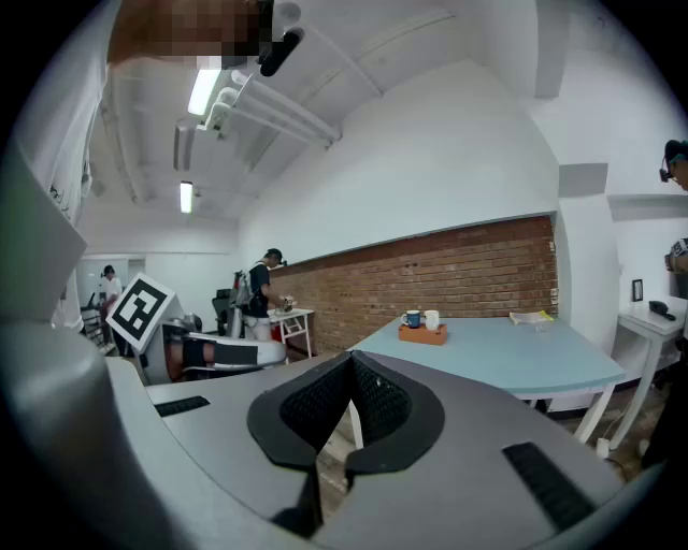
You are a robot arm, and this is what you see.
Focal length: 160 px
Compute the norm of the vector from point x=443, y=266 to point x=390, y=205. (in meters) 0.63 m.
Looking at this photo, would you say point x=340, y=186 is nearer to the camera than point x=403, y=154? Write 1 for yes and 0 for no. 0
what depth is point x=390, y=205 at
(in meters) 1.24 m.
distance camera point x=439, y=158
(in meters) 0.96 m.
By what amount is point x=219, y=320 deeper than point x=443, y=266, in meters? 1.29 m.
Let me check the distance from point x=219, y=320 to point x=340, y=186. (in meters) 3.01 m.
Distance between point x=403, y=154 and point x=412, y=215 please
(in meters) 0.55 m.
